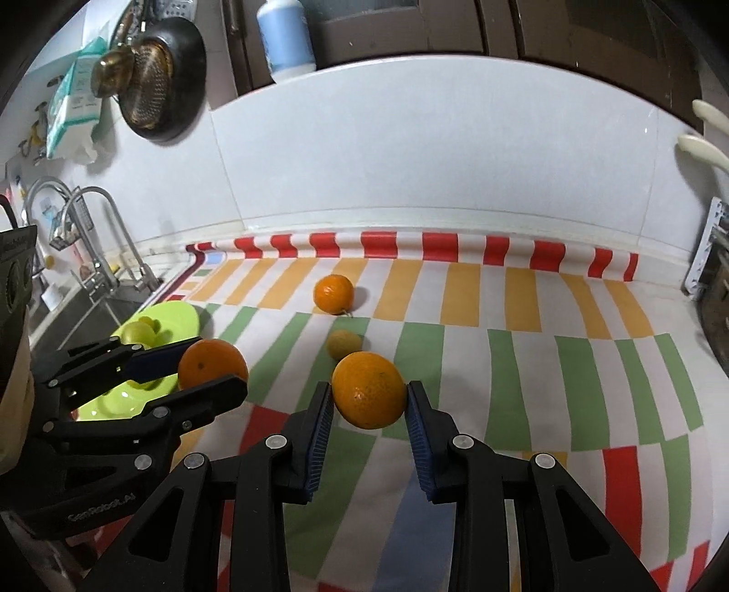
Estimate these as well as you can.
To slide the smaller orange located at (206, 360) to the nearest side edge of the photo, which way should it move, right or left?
Left

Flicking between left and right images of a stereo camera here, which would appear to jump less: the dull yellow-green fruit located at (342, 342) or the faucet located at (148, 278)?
The faucet

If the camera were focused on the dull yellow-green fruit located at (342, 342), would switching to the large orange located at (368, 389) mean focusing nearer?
Yes

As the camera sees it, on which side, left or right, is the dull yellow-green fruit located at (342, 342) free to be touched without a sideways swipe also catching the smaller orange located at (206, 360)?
Right

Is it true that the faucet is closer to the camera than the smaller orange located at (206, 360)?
No

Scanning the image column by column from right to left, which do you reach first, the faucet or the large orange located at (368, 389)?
The large orange

